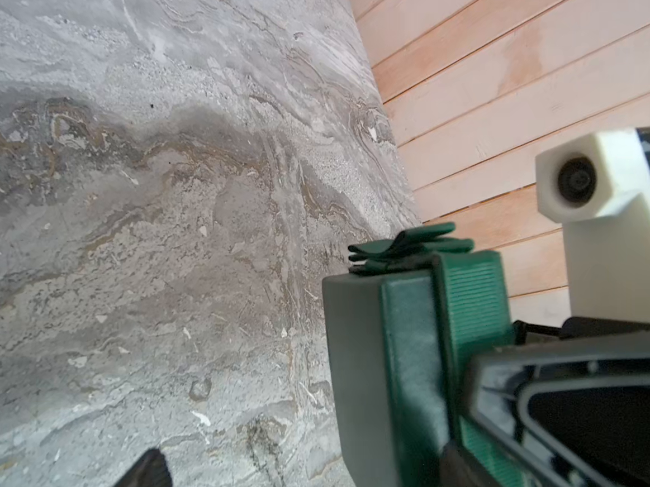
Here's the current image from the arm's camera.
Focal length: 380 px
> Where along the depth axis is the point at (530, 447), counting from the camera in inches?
approx. 3.6 in
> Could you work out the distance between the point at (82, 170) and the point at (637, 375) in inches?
approx. 8.4 in
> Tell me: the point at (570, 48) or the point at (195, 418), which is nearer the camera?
the point at (195, 418)
